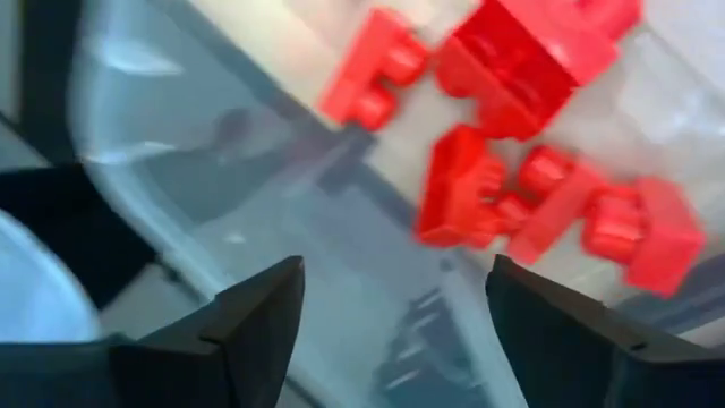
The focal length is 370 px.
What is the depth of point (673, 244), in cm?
14.9
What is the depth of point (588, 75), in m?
0.16
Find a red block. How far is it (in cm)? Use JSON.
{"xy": [389, 54], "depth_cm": 19.2}
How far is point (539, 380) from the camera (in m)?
0.08
